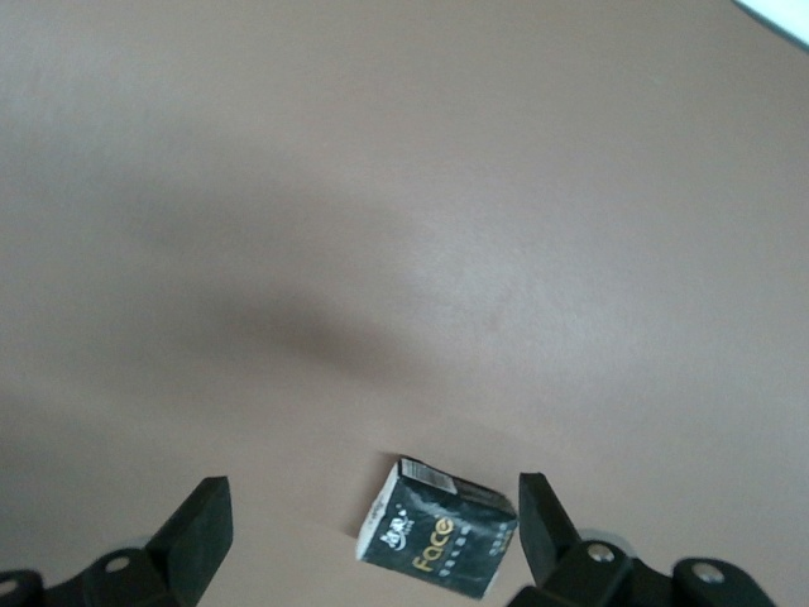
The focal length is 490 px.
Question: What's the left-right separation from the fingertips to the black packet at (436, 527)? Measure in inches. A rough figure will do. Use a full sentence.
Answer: With respect to the gripper tips, the lateral displacement of the black packet at (436, 527) is 1 in to the right.

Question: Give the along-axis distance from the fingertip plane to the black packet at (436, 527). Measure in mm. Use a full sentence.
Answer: Measured along the approach axis, the fingertips are short of the black packet at (436, 527) by 79 mm.

